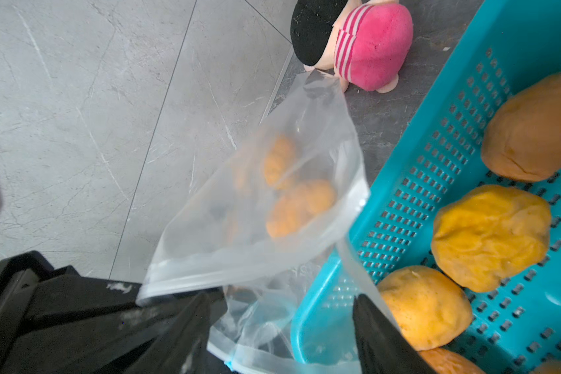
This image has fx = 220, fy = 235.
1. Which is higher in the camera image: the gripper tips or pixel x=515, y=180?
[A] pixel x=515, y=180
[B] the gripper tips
A
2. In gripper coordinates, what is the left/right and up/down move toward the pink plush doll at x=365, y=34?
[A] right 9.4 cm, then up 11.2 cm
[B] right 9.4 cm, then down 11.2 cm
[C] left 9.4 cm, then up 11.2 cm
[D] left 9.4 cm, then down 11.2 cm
A
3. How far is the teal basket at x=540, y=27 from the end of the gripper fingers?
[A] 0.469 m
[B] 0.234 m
B
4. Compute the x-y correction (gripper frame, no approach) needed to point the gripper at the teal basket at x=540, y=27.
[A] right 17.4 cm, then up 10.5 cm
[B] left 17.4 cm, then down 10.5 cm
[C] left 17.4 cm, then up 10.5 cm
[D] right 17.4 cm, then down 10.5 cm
A
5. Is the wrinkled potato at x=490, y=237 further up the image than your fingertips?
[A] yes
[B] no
A
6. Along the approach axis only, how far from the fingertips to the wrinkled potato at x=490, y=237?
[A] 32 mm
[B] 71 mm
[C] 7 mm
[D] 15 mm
B
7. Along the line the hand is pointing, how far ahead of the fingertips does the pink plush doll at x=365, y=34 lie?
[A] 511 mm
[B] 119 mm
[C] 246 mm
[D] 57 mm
C
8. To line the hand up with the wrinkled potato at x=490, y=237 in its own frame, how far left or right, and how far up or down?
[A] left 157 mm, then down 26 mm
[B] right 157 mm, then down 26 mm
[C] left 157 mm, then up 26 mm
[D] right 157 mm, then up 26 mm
B
